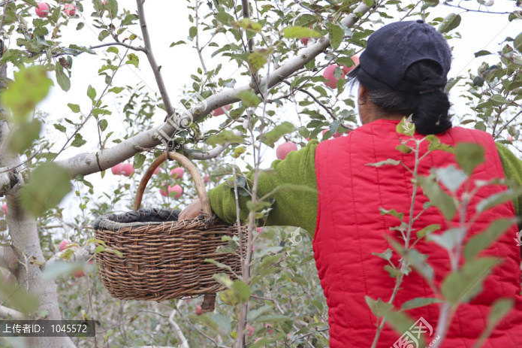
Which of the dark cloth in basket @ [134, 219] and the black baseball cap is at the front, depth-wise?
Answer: Closer: the black baseball cap
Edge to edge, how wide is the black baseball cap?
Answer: I'd estimate 0.16 m.
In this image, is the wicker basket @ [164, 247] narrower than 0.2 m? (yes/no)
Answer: no
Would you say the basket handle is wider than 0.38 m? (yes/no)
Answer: no
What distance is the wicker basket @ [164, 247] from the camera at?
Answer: It's 1.37 m away.
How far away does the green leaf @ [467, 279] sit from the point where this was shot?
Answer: 0.58 m.
